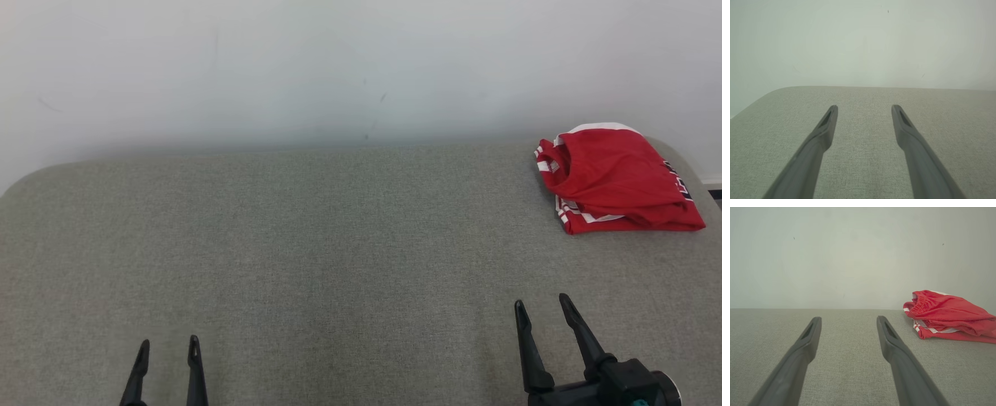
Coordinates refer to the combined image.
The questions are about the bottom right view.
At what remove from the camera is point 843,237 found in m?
0.56

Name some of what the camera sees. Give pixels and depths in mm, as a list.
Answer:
- garment [951, 317]: 310 mm

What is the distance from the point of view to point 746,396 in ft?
0.58

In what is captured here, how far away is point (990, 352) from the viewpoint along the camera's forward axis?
283mm

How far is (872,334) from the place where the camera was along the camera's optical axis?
0.32 meters

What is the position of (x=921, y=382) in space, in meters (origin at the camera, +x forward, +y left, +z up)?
(0.060, -0.026, -0.034)

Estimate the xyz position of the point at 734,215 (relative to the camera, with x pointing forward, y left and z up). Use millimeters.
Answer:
(543, 530, 382)

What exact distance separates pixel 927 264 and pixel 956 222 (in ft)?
0.54

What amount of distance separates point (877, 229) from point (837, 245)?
167mm

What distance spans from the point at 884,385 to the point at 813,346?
0.552ft

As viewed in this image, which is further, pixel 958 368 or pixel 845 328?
pixel 845 328

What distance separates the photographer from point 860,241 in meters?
0.57

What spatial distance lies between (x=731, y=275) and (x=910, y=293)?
2.767ft

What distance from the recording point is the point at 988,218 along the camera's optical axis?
520 mm

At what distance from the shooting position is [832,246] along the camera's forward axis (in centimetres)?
57.4

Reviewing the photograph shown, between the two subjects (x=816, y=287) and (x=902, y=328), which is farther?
(x=816, y=287)

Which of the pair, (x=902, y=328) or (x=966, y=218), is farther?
(x=966, y=218)

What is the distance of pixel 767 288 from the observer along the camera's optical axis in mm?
641
